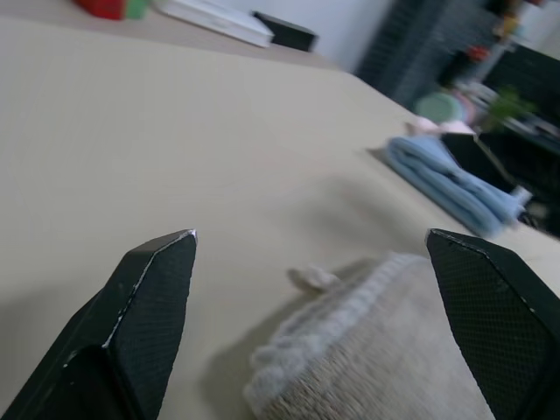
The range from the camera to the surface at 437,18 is 942 mm.
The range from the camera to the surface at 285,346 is 131 mm.
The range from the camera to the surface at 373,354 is 135 mm.
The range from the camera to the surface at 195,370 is 125 mm.
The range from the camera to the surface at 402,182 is 386 mm.
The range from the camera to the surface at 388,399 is 121 mm.
